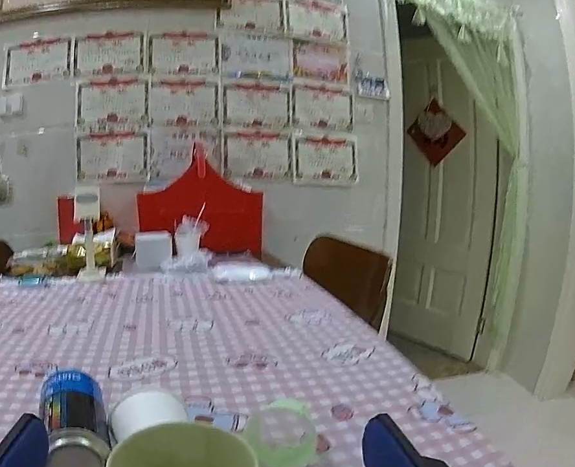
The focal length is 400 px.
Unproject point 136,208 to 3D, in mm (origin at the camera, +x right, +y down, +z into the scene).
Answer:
(-499, -94, 1283)

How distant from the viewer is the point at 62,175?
1305 millimetres

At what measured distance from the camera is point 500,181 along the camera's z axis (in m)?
2.061

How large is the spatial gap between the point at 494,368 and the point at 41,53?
276.8 cm

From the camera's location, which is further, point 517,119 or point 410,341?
point 410,341

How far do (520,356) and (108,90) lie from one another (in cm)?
245.3

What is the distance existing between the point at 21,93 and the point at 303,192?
116.9cm

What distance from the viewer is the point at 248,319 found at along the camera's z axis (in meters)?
0.688

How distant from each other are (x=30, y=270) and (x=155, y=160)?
2.103ft

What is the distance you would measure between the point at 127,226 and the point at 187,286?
0.657 metres

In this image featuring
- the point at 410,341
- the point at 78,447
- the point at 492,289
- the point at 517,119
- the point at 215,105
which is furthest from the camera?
the point at 410,341

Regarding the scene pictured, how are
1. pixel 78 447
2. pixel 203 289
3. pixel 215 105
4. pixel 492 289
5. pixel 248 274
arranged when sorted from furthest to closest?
1. pixel 492 289
2. pixel 215 105
3. pixel 248 274
4. pixel 203 289
5. pixel 78 447

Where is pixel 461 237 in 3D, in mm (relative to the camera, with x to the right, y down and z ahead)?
(1062, -18, 2282)

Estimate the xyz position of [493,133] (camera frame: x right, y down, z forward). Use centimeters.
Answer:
(120.8, -61.7, 206.4)

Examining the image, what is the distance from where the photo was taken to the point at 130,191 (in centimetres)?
139.3

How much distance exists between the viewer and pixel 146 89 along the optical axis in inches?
53.65

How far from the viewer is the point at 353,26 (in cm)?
157.7

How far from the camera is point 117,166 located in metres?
1.368

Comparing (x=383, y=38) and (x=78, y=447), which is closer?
(x=78, y=447)

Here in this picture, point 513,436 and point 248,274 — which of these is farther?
point 513,436

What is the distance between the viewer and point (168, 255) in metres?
1.059

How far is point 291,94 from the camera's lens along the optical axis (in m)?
1.532

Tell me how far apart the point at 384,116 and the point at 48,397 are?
1662 mm
